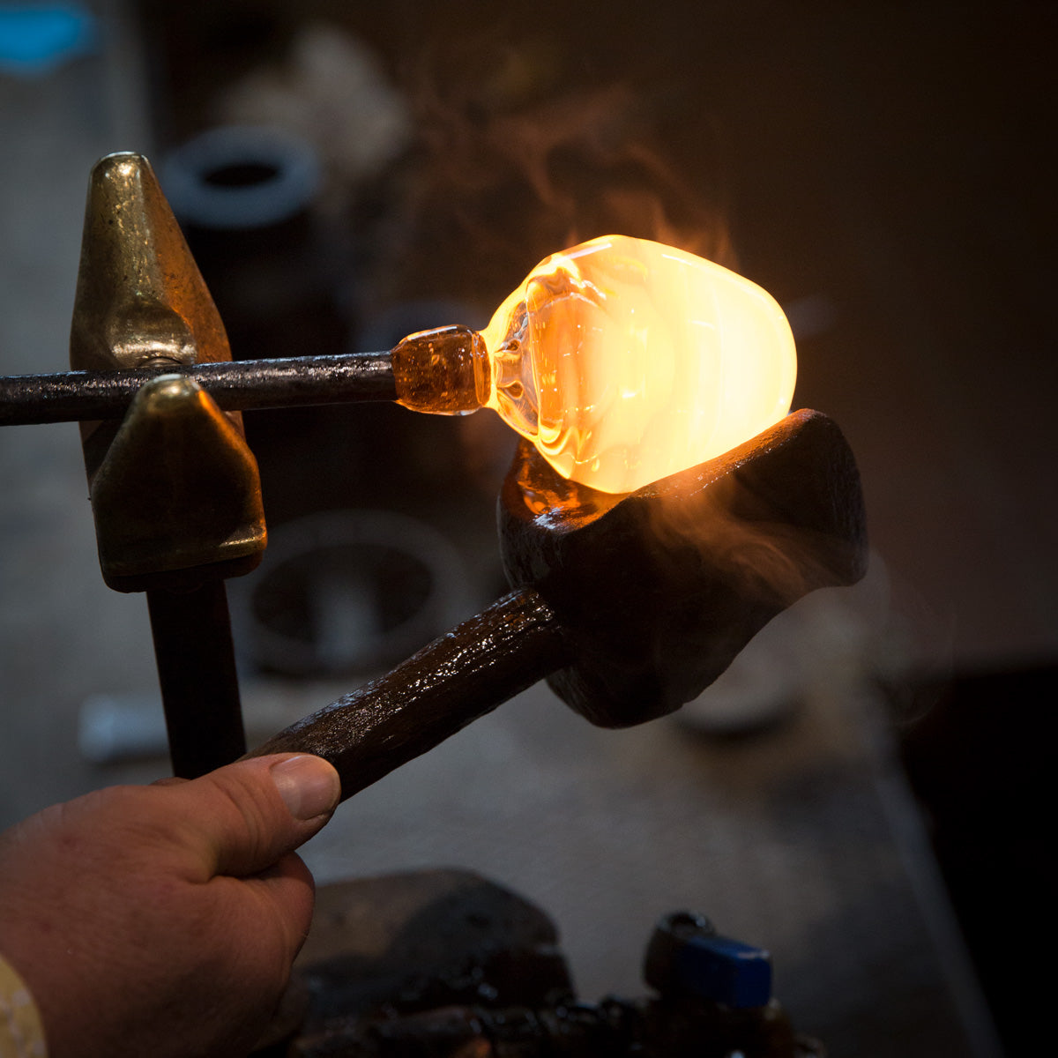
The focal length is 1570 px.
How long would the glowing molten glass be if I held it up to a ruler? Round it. 14 cm
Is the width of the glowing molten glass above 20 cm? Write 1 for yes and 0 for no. 0
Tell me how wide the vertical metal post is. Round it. 3 cm
